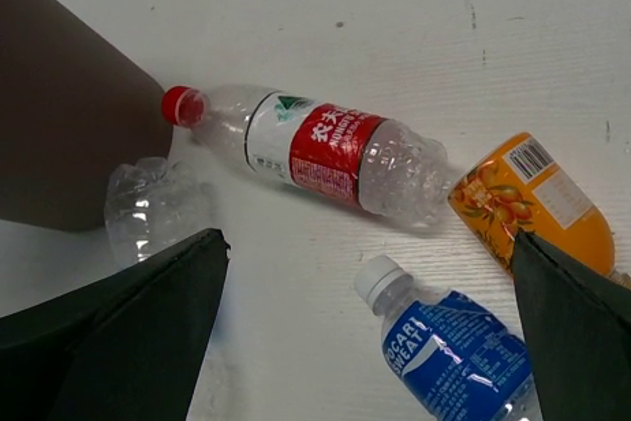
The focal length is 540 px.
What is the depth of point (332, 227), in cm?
38.9
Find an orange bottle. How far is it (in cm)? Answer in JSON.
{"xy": [516, 189], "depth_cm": 28.1}
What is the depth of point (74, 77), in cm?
36.0
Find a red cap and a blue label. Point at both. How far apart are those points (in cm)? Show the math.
Red cap: pixel (182, 105), depth ≈ 41.2 cm
Blue label: pixel (452, 353), depth ≈ 27.7 cm
Offset in the image plane ≈ 24.3 cm
Depth offset = 41.2 - 27.7 = 13.5 cm
Total distance = √(offset in the image plane² + depth offset²) = √(24.3² + 13.5²) = 27.8 cm
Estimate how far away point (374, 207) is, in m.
0.34
